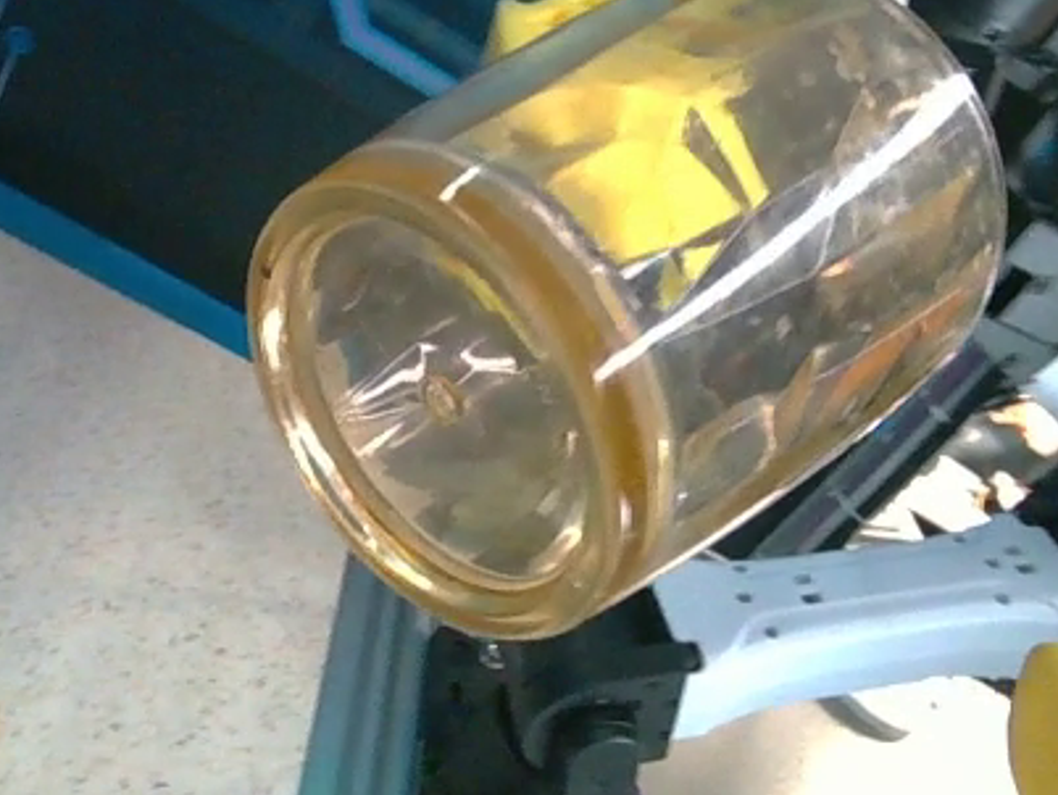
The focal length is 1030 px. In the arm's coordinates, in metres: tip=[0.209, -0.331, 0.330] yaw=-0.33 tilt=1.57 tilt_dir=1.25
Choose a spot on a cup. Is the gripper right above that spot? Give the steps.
Cup: pixel (638, 282)
Where the gripper would land: below the picture
Error right in the picture ≈ -0.005 m
Error up in the picture ≈ 0.021 m
Picture right, in the arm's axes = (cos(yaw), sin(yaw)) = (cos(-0.33), sin(-0.33)) = (0.946, -0.324)
Picture up, in the arm's axes = (-sin(yaw), cos(yaw)) = (0.324, 0.946)
Move = error right · picture right + error up · picture up = -0.005 · (0.946, -0.324) + 0.021 · (0.324, 0.946) = (0.002, 0.021) m
Target = tip + move = (0.209, -0.331) + (0.002, 0.021) = (0.211, -0.310) m
Distance to move = √(0.002² + 0.021²) = 0.021 m
Lined up (within 0.02 m)? 0.021 ≥ 0.02, so no
